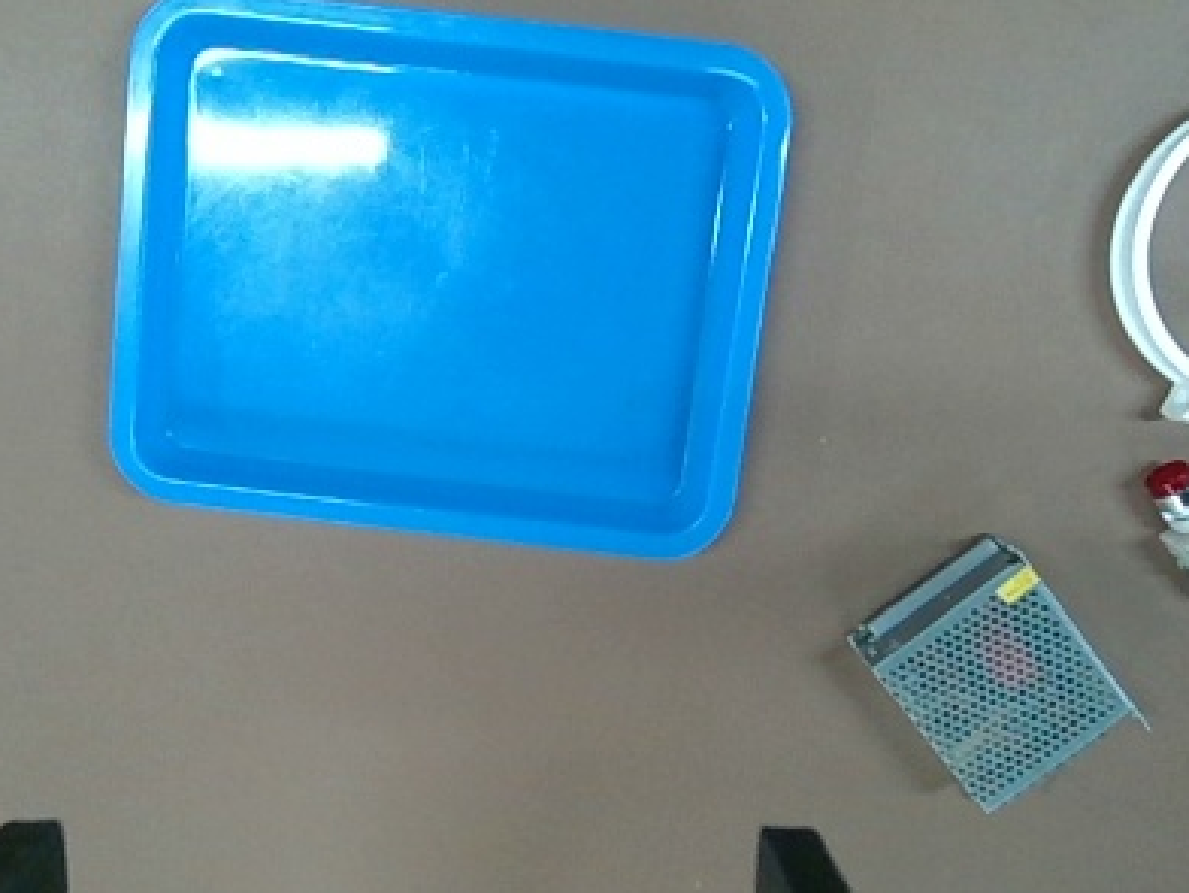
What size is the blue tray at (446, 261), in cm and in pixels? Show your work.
Actual size ~ 33.2 cm
Edge pixels: (123, 235), (763, 309)
Apparent size = sqrt((763 - 123)**2 + (309 - 235)**2) = 644 px
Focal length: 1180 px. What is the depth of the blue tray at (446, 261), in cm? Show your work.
Distance from the camera = focal length * actual size / apparent size = 1180 * 33.2 / 644 = 60.8 cm
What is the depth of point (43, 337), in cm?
64.2
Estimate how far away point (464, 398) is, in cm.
64.2
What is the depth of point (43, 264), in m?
0.635
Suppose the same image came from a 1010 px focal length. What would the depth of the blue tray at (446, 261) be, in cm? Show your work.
Distance from the camera = focal length * actual size / apparent size = 1010 * 33.2 / 644 = 52.1 cm
